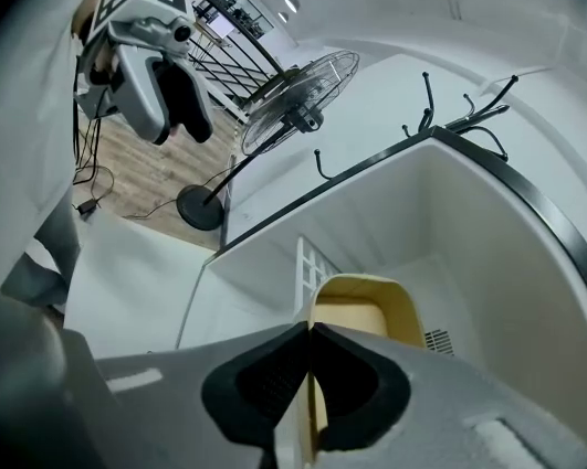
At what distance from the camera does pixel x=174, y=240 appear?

33.3 centimeters

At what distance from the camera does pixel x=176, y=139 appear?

135.0 centimeters

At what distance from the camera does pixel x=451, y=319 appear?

16.0 centimeters

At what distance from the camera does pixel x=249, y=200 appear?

126.1 centimeters

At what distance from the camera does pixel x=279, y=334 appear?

8.6 centimeters

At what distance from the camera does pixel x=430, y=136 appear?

12.5 centimeters

